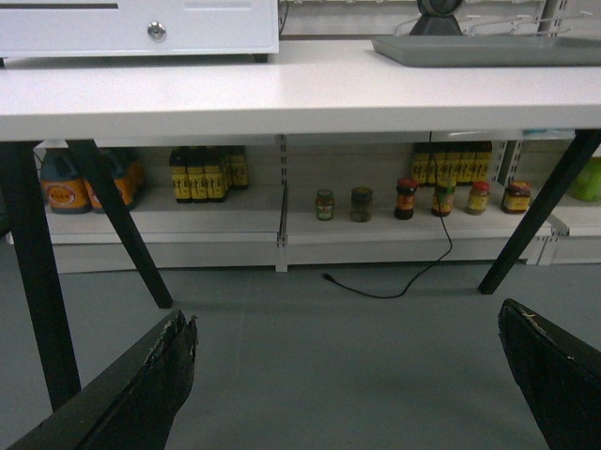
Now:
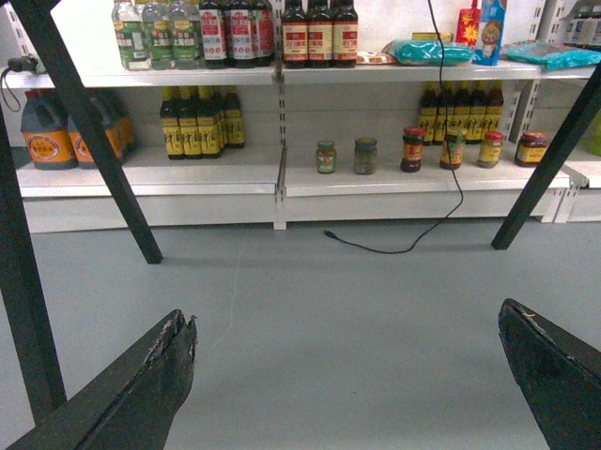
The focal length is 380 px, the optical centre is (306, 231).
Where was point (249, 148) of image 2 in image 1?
[252, 189]
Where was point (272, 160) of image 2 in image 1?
[274, 204]
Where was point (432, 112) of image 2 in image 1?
[425, 157]
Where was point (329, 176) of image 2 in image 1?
[327, 224]
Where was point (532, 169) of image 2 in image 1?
[518, 219]
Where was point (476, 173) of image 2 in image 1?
[465, 221]
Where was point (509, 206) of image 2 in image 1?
[497, 251]
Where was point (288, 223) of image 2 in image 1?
[289, 266]
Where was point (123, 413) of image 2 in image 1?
on the gripper
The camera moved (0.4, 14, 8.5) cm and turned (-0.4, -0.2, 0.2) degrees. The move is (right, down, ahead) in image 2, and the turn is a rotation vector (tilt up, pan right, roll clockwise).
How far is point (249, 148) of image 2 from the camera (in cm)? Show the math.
Match in image 1: (252, 189)
Lens distortion: small
Without the rotation = (252, 189) rotated by (0.4, 0.2, -0.2) degrees = (253, 187)
Parallax in y = 187 - 148 = 39 px
Pixels from centre = 187 - 231 = -44 px
Depth = (focal length * move down - pixels from centre * move ahead) / parallax = (380 * 14 - (-44) * 8.5) / 39 = (5320 - (-374)) / 39 = 5694 / 39 = 146.0 cm
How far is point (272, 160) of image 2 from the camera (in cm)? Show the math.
Match in image 1: (274, 204)
Lens distortion: small
Without the rotation = (274, 204) rotated by (0.4, 0.2, -0.2) degrees = (275, 201)
Parallax in y = 201 - 160 = 41 px
Pixels from centre = 201 - 231 = -30 px
Depth = (focal length * move down - pixels from centre * move ahead) / parallax = (380 * 14 - (-30) * 8.5) / 41 = (5320 - (-255)) / 41 = 5575 / 41 = 136.0 cm
